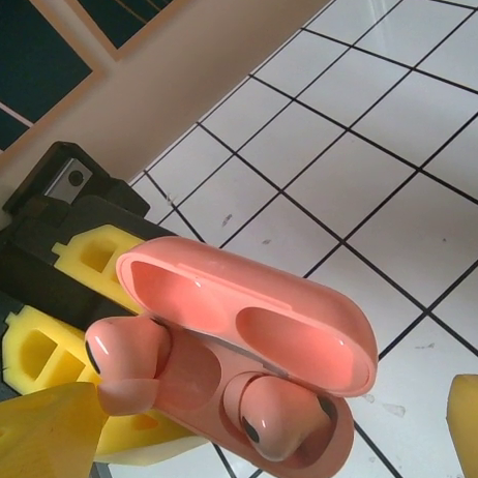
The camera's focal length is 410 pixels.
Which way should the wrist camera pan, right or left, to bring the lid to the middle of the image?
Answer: Right
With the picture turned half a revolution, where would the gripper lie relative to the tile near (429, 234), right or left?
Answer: Right
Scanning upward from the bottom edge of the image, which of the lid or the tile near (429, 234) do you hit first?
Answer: The lid
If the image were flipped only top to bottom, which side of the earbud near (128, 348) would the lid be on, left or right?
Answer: Right
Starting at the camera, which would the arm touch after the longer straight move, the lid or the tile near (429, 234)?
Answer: The tile
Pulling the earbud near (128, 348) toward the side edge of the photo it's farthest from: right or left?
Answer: Right
